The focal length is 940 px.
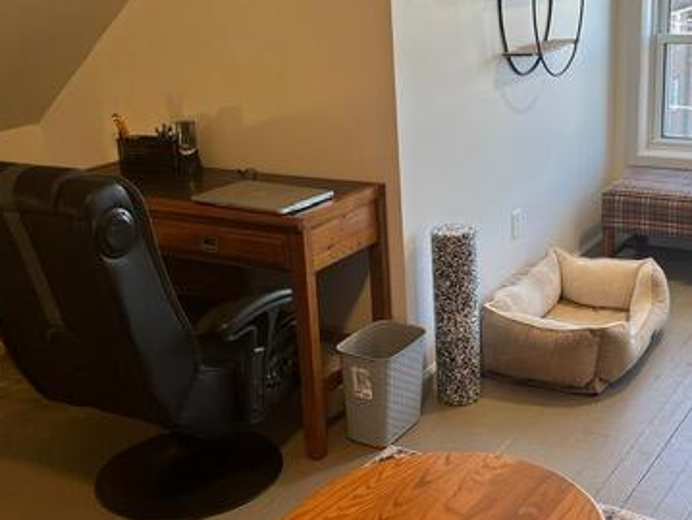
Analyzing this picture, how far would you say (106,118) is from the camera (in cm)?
379

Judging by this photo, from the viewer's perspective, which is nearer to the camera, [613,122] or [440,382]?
[440,382]

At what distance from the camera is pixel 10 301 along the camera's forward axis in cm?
246

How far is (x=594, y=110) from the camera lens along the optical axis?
455cm

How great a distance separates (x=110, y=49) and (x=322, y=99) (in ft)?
3.26

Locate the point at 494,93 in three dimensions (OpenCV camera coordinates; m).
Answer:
(0.57, -0.64, 3.56)

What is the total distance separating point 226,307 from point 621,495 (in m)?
1.24

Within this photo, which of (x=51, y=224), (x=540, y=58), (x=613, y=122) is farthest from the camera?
(x=613, y=122)

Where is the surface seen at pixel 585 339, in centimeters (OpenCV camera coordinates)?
(81, 27, 313)

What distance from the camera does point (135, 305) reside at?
226 centimetres

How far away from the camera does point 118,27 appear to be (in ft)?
11.8

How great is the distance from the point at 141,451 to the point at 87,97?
4.99ft

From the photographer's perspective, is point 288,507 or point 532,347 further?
point 532,347

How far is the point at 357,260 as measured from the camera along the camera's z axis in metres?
3.31

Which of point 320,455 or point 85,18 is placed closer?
point 320,455

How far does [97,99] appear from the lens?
3791mm

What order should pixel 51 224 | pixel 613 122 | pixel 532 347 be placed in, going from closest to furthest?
pixel 51 224 < pixel 532 347 < pixel 613 122

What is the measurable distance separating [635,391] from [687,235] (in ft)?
4.00

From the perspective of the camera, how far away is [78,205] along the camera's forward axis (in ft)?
6.96

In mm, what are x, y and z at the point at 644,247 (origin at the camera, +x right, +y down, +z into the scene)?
(1523, -64, 4694)

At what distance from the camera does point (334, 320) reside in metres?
3.45

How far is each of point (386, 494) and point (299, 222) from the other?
42.3 inches

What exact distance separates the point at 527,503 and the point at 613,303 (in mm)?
2150
